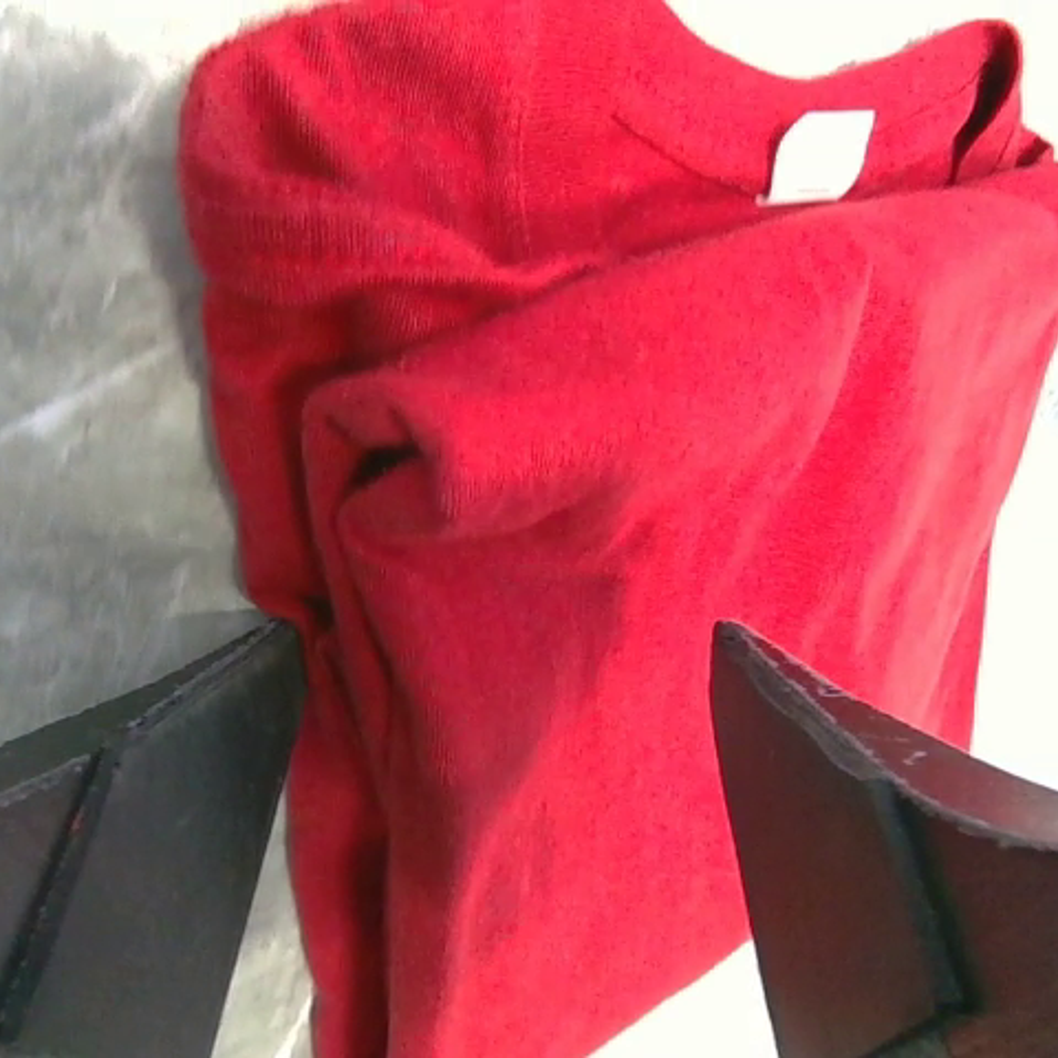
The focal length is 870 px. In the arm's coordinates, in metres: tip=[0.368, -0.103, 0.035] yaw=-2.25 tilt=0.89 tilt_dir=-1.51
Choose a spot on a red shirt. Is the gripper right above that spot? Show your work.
Red shirt: pixel (565, 406)
Spot straight below the gripper: (500, 637)
Gap right in the picture ≈ 0.000 m
Gap up in the picture ≈ 0.042 m
Picture right, in the arm's axes = (cos(yaw), sin(yaw)) = (cos(-2.25), sin(-2.25)) = (-0.628, -0.778)
Picture up, in the arm's axes = (-sin(yaw), cos(yaw)) = (0.778, -0.628)
Move = gap right × picture right + gap up × picture up = 0.000 × (-0.628, -0.778) + 0.042 × (0.778, -0.628) = (0.033, -0.026) m
Target = tip + move = (0.368, -0.103) + (0.033, -0.026) = (0.401, -0.129) m
Distance to move = √(0.033² + (-0.026)²) = 0.042 m
Lined up (within 0.02 m)? 0.042 ≥ 0.02, so no
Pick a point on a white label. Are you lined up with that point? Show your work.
White label: pixel (818, 159)
Spot straight below the gripper: (500, 637)
Gap right in the picture ≈ 0.104 m
Gap up in the picture ≈ 0.083 m
Picture right, in the arm's axes = (cos(yaw), sin(yaw)) = (cos(-2.25), sin(-2.25)) = (-0.628, -0.778)
Picture up, in the arm's axes = (-sin(yaw), cos(yaw)) = (0.778, -0.628)
Move = gap right × picture right + gap up × picture up = 0.104 × (-0.628, -0.778) + 0.083 × (0.778, -0.628) = (-0.001, -0.133) m
Target = tip + move = (0.368, -0.103) + (-0.001, -0.133) = (0.367, -0.236) m
Distance to move = √((-0.001)² + (-0.133)²) = 0.133 m
Lined up (within 0.02 m)? 0.133 ≥ 0.02, so no
